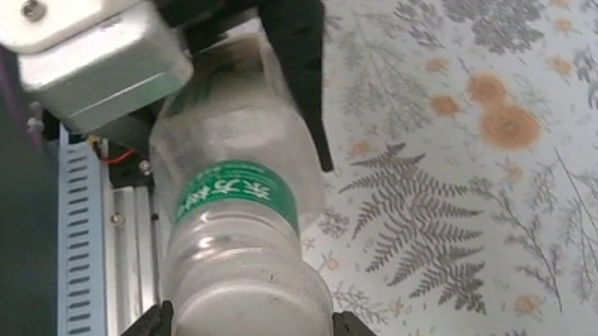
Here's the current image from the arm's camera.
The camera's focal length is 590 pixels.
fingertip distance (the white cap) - 0.6 inches
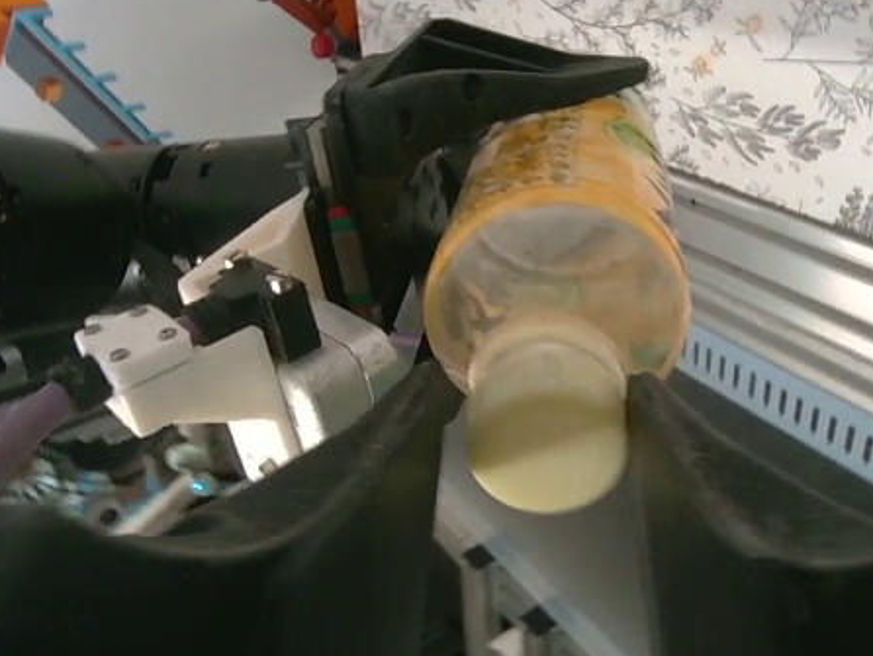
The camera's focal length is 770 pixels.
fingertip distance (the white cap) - 0.5 inches
